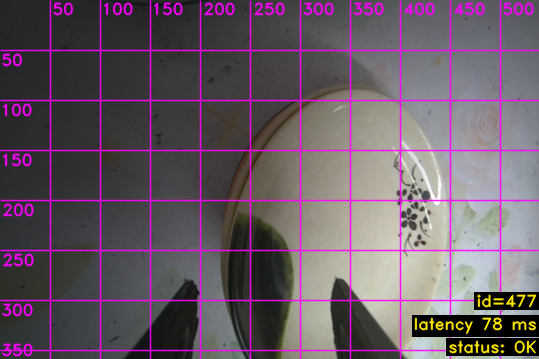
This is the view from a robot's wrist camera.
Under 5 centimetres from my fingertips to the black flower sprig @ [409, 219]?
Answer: No
